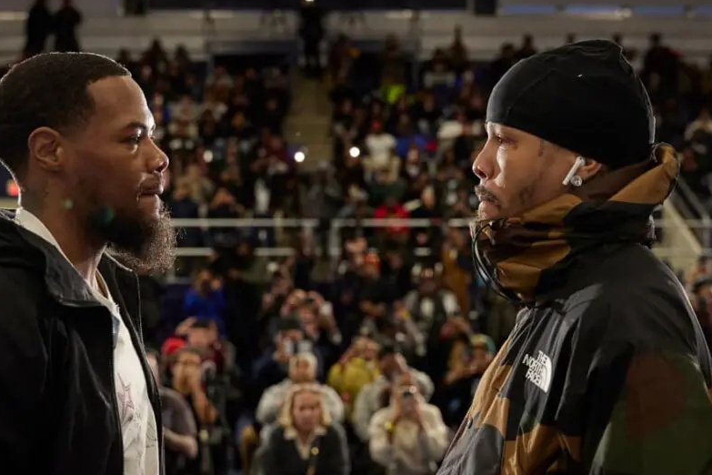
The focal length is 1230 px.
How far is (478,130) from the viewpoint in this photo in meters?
15.6

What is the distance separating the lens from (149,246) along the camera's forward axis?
2116 millimetres

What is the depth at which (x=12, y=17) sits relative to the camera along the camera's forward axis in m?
18.3

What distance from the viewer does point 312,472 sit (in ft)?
23.4

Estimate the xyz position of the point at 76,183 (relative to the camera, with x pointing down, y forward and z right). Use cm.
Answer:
(-9, 201, -46)

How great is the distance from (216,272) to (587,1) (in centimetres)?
936

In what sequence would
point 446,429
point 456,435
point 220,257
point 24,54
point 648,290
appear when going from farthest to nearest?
point 24,54 → point 220,257 → point 446,429 → point 456,435 → point 648,290

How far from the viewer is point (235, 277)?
11.3m

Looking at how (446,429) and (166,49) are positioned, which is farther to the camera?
(166,49)

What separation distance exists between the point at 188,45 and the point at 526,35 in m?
5.13

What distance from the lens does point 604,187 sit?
205cm

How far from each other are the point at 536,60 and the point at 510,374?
0.54m

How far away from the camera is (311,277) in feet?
38.1

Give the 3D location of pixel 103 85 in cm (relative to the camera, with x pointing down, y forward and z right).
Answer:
(-25, 202, -42)

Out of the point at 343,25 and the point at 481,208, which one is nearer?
the point at 481,208

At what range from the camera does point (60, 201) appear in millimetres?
2021

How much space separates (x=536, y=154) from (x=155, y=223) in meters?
0.66

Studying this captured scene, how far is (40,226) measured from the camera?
6.59ft

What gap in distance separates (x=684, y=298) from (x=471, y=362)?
6627 millimetres

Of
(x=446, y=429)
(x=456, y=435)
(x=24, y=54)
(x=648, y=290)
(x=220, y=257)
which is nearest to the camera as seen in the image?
(x=648, y=290)

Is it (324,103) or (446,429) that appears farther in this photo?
(324,103)

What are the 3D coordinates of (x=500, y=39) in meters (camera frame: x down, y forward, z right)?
(-3.04, 19.00, 2.22)

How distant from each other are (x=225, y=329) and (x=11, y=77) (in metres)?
8.75
